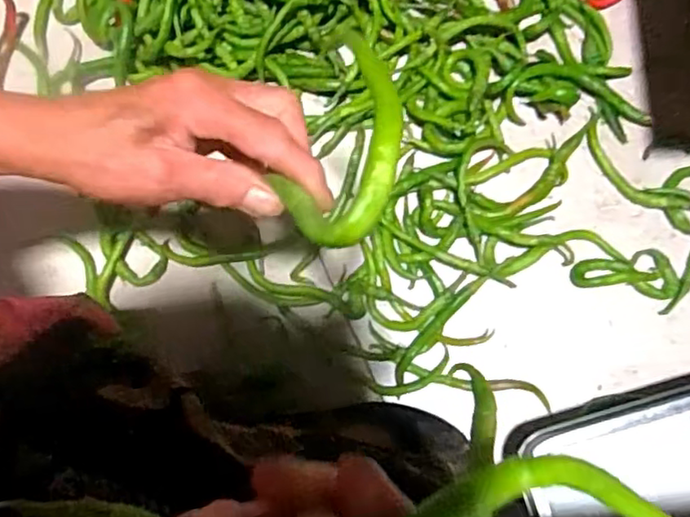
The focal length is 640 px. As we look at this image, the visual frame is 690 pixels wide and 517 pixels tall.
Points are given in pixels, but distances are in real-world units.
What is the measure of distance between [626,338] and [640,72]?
320 millimetres

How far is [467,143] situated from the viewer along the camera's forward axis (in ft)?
2.18

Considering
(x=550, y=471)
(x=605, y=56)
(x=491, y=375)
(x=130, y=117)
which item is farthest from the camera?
(x=605, y=56)

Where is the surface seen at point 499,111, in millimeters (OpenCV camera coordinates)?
(170, -162, 705)

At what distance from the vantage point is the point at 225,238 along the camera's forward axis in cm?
68.5

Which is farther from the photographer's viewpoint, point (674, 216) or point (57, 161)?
point (674, 216)

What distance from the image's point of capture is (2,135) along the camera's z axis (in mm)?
299

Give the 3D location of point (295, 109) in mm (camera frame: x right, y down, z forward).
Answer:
(-26, -78, 335)

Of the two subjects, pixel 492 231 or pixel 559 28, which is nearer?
pixel 492 231

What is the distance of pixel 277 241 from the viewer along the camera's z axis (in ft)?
2.23

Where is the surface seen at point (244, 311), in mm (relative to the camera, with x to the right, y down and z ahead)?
(-105, 55, 669)

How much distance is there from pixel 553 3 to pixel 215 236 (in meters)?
0.46

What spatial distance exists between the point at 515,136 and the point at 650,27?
0.22m

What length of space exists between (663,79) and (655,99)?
23mm

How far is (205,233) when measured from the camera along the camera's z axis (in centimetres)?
68.4

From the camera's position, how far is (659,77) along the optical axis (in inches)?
29.21

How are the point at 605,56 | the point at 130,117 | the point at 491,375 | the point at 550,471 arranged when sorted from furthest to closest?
the point at 605,56, the point at 491,375, the point at 130,117, the point at 550,471

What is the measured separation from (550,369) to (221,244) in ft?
1.20

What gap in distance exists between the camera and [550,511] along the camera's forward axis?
55.5cm

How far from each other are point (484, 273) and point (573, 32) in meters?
0.31

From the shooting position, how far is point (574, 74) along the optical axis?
0.69m

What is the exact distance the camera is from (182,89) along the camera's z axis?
0.970 feet

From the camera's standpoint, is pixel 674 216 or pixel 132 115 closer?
pixel 132 115
